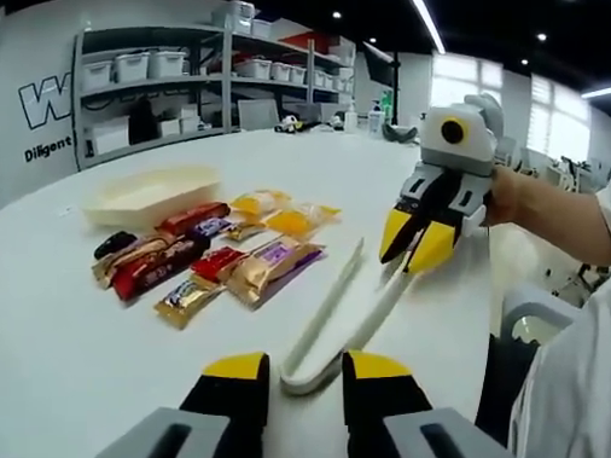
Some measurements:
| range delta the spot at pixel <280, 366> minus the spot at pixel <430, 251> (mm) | -57 |
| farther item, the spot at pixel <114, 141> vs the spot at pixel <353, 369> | spot at pixel <114, 141> |
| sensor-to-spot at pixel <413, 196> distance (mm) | 212 |
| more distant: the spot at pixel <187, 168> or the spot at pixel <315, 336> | spot at pixel <187, 168> |
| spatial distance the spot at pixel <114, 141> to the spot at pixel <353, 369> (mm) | 2327 |
